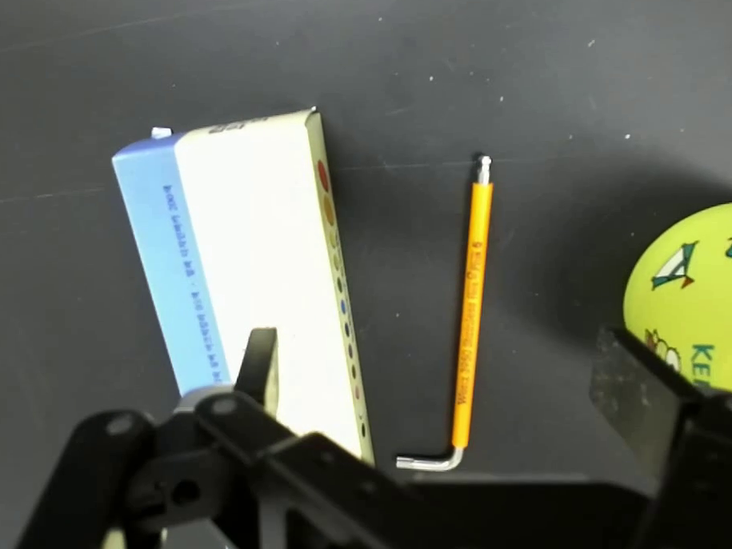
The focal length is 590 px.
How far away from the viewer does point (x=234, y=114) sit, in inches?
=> 9.6 in
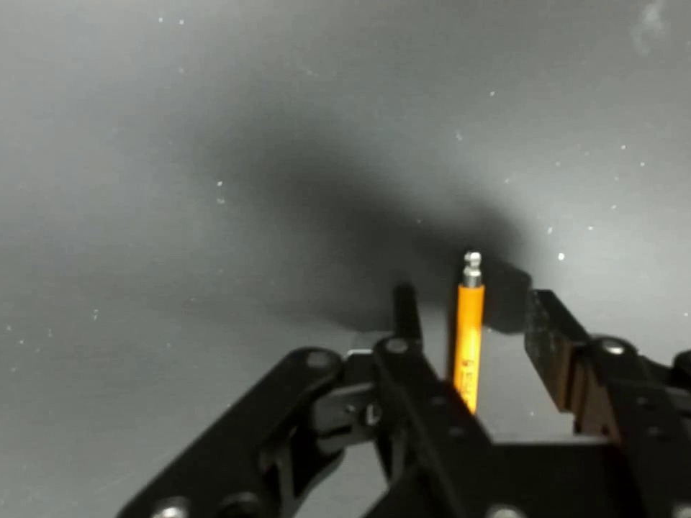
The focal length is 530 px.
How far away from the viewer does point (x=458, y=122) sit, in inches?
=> 6.0 in
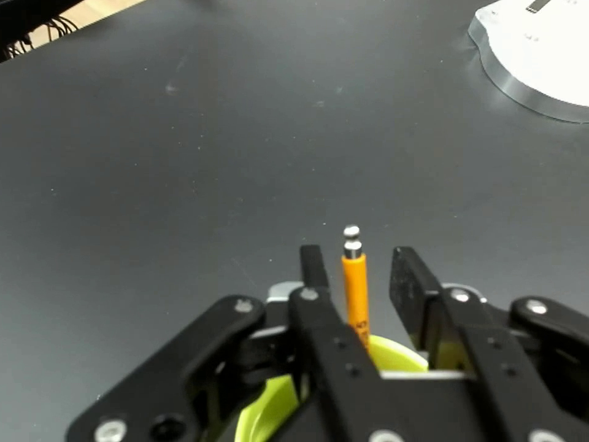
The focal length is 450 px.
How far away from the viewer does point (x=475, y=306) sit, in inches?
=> 4.8 in
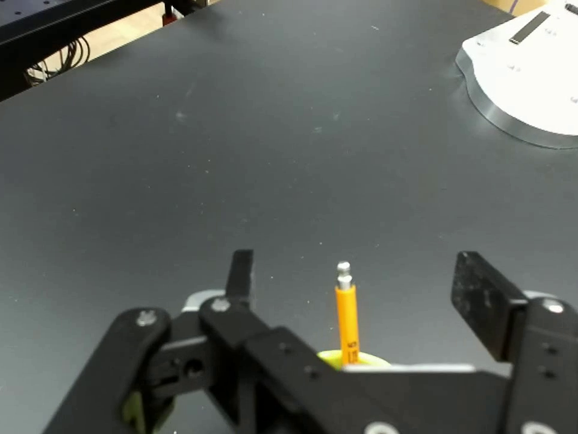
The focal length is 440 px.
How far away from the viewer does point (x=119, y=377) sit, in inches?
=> 3.5 in
